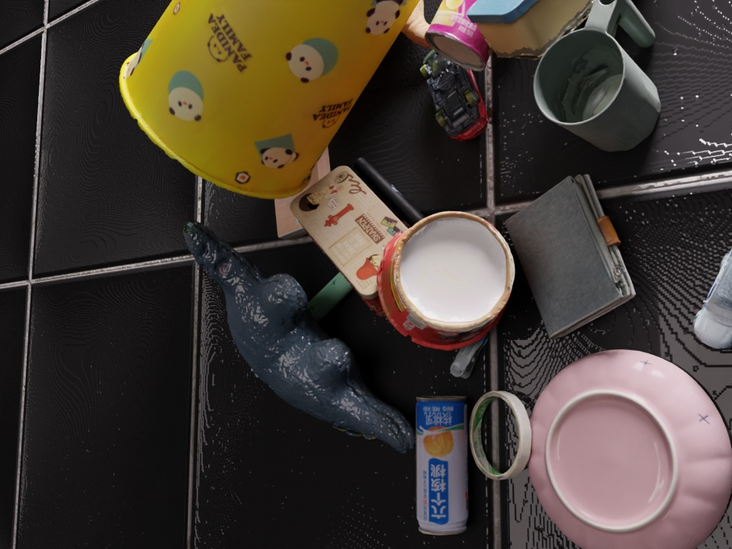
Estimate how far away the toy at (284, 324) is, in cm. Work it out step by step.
Edges: (196, 223), (366, 438)
Actual size ≈ 31.4 cm
Apparent size = sqrt((366 - 196)^2 + (438 - 223)^2) = 274 px
Focal length ≈ 700 px
Distance from the camera = focal length * actual size / apparent size = 700 * 31.4 / 274 = 80.2 cm
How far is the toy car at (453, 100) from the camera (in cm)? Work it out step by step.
Edges: (433, 50), (463, 140)
Actual size ≈ 10.3 cm
Apparent size = sqrt((463 - 433)^2 + (140 - 50)^2) = 95 px
Distance from the camera = focal length * actual size / apparent size = 700 * 10.3 / 95 = 75.9 cm
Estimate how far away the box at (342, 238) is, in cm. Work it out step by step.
Edges: (290, 202), (383, 314)
Actual size ≈ 16.4 cm
Apparent size = sqrt((383 - 290)^2 + (314 - 202)^2) = 146 px
Distance from the camera = focal length * actual size / apparent size = 700 * 16.4 / 146 = 78.6 cm
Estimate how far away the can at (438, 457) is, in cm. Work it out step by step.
Edges: (441, 396), (443, 535)
Actual size ≈ 14.2 cm
Apparent size = sqrt((443 - 441)^2 + (535 - 396)^2) = 139 px
Distance from the camera = focal length * actual size / apparent size = 700 * 14.2 / 139 = 71.5 cm
